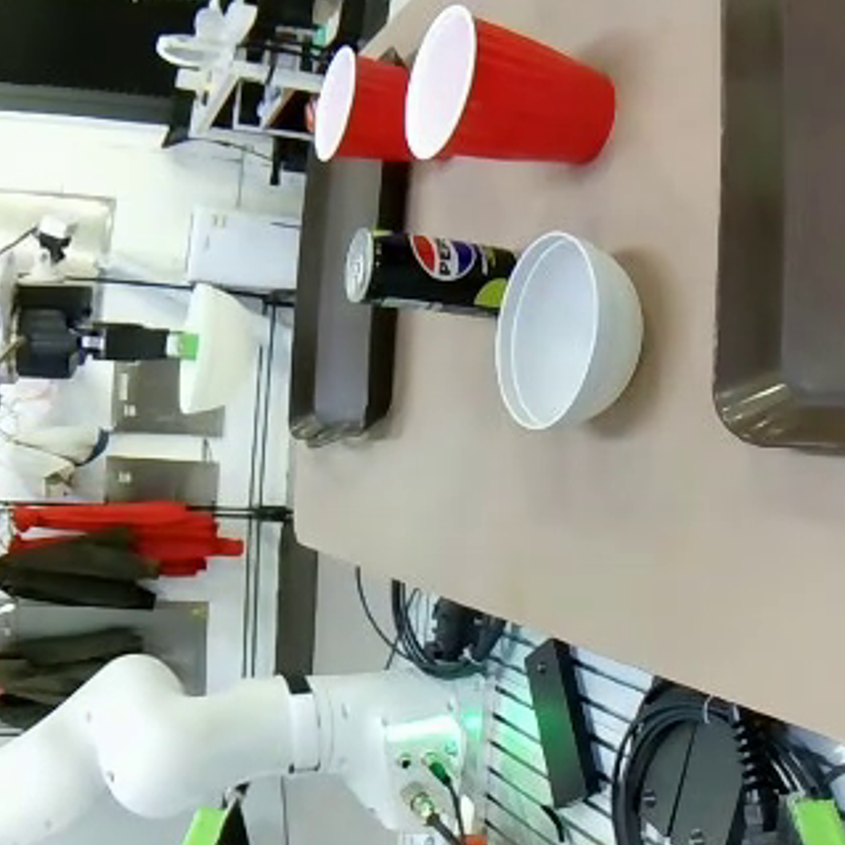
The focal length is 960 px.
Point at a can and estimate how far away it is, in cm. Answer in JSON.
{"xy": [396, 268], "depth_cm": 60.8}
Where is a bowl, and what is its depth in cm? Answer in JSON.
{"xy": [560, 279], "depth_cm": 56.1}
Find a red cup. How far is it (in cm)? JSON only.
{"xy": [491, 94], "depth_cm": 50.6}
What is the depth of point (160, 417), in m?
3.893
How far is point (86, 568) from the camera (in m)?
3.706
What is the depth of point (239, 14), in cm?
248.0
